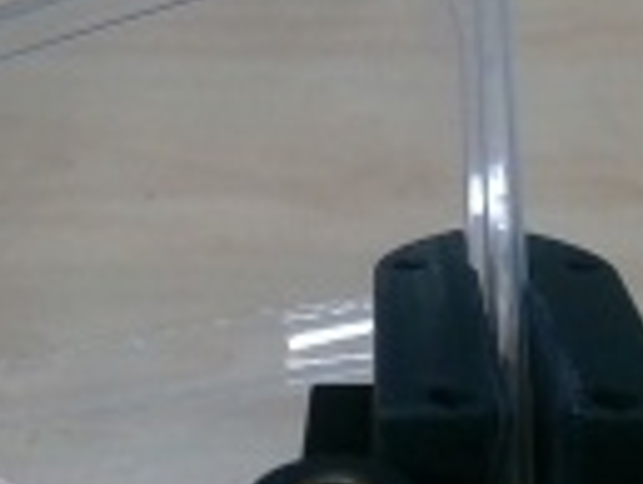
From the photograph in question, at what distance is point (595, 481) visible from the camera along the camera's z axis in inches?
2.94

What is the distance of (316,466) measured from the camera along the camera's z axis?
7.5cm

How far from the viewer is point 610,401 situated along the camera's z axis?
77mm

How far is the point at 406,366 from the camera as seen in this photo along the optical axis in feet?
0.27

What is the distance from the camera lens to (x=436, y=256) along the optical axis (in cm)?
10.5
